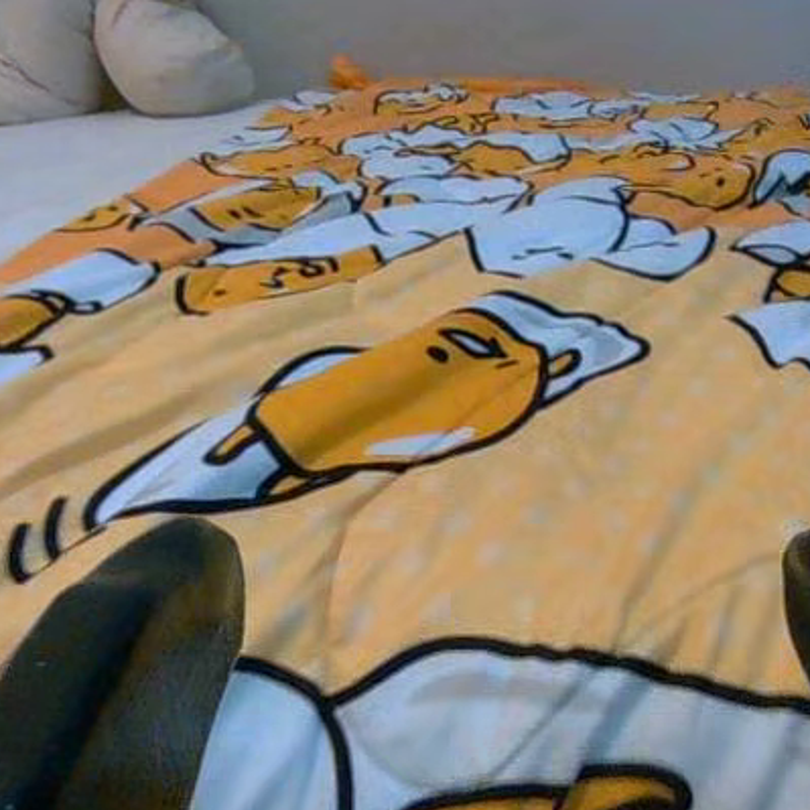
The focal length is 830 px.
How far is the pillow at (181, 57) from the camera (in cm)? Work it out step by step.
Actual span: about 20.1 cm
Opposite edges: (102, 57), (244, 57)
Span in pixels = 244 - 102 = 142 px
Distance = focal length * actual span / span in pixels = 830 * 20.1 / 142 = 117.5 cm
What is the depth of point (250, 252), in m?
0.61
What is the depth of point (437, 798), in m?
0.26
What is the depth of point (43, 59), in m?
1.20
